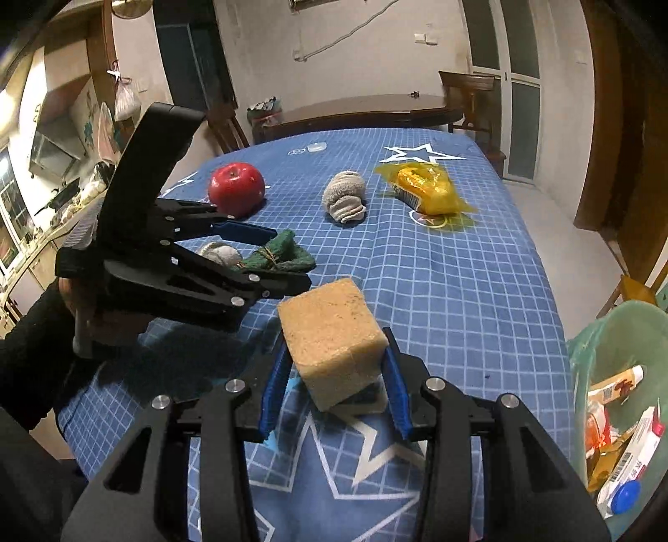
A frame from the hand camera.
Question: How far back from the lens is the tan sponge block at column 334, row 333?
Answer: Approximately 0.104 meters

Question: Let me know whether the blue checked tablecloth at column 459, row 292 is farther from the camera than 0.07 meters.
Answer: Yes

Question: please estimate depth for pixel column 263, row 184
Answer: Approximately 0.319 meters

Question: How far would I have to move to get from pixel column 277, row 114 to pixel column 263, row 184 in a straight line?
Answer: Approximately 2.013 meters

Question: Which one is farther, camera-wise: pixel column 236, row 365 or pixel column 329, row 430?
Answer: Pixel column 236, row 365

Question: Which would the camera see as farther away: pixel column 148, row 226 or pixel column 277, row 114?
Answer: Pixel column 277, row 114

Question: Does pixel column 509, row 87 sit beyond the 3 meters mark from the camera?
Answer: No

